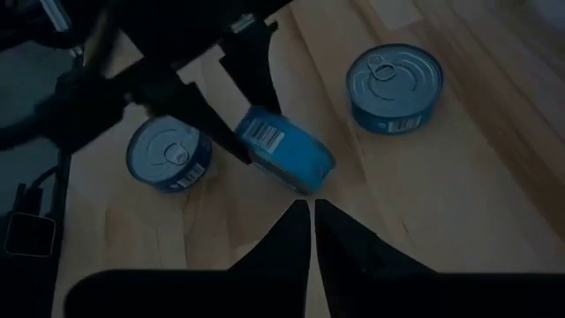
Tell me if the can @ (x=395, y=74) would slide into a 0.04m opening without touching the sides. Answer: No
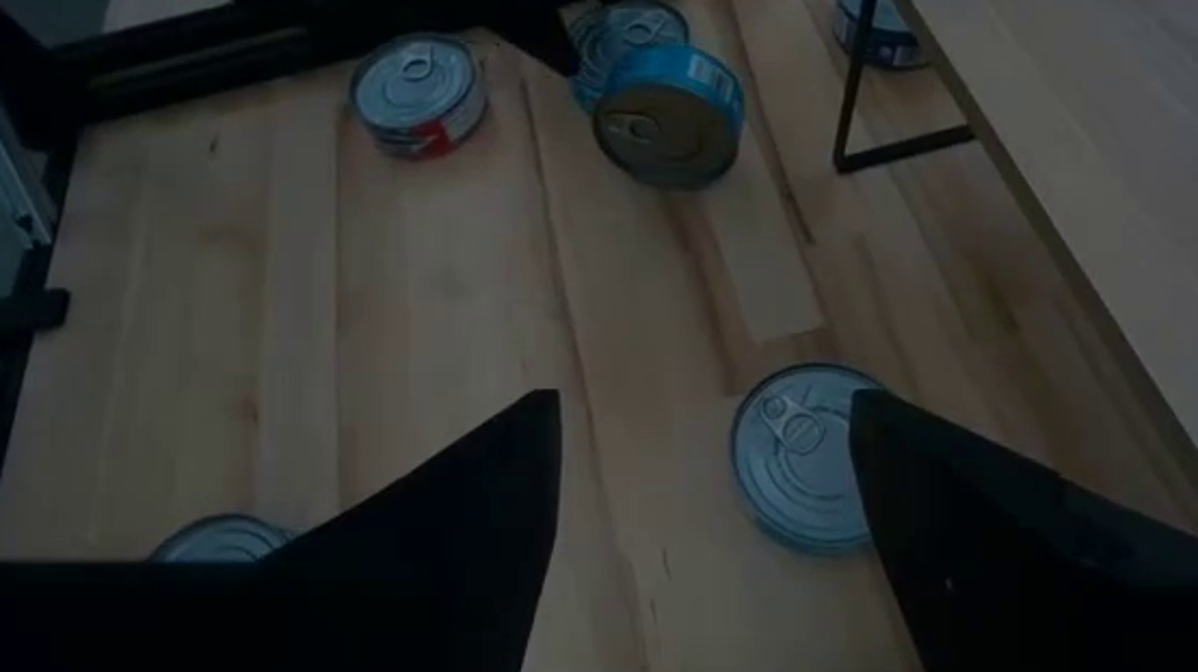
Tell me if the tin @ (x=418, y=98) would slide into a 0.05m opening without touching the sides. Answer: No
